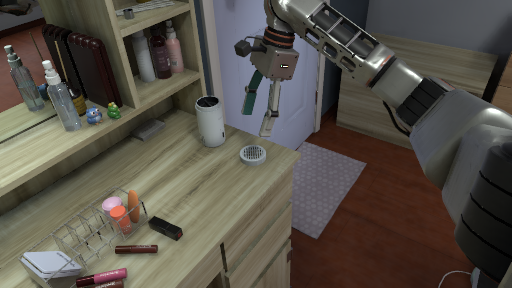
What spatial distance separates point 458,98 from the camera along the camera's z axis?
1.499 feet

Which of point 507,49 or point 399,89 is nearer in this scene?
point 399,89

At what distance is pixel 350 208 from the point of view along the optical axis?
1760 mm

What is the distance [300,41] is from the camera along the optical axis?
5.729ft

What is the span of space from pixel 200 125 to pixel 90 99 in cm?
26.4

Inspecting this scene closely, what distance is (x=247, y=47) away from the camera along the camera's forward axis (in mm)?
701

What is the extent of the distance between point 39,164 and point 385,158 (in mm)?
1762

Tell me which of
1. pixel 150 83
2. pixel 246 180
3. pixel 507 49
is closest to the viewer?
pixel 246 180

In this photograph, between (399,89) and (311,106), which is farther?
(311,106)

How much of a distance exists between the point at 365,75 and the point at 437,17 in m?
1.815

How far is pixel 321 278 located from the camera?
4.831 feet

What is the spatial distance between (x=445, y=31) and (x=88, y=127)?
2100 millimetres

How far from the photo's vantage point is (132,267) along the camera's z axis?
2.230 ft

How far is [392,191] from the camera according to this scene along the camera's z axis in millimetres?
1838

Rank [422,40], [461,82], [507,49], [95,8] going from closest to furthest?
[95,8] < [461,82] < [507,49] < [422,40]

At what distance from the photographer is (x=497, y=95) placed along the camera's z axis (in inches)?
68.76

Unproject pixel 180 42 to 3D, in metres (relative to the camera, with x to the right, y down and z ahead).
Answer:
(-0.196, -0.264, 0.952)

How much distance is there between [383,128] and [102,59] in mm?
1729

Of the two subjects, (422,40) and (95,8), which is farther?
(422,40)

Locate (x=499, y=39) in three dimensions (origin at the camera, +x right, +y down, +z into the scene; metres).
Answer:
(1.338, -0.574, 2.010)

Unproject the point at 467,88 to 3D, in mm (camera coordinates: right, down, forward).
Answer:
(994, -261, 1719)

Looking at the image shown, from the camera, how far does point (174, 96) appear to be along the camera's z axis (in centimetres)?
109.5

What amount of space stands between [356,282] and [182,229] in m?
0.970
